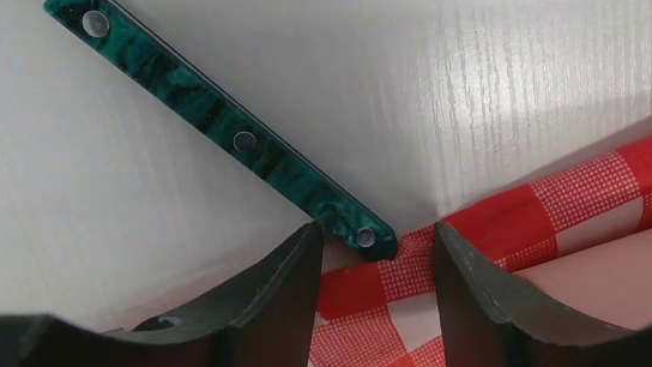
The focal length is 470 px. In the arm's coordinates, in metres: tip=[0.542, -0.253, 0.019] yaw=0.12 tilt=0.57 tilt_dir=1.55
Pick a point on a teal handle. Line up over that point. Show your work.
Teal handle: at (128, 46)
Spot straight below the gripper: (361, 244)
Gap right in the image ≈ -0.058 m
Gap up in the image ≈ 0.060 m
Image right, in the arm's axes = (cos(yaw), sin(yaw)) = (cos(0.12), sin(0.12)) = (0.993, 0.120)
Image up, in the arm's axes = (-sin(yaw), cos(yaw)) = (-0.120, 0.993)
Move = gap right · image right + gap up · image up = -0.058 · (0.993, 0.120) + 0.060 · (-0.120, 0.993) = (-0.065, 0.053) m
Target = tip + move = (0.542, -0.253) + (-0.065, 0.053) = (0.477, -0.200) m
Distance to move = √((-0.065)² + 0.053²) = 0.084 m
Lined up to begin with (within 0.02 m)? 0.084 ≥ 0.02, so no
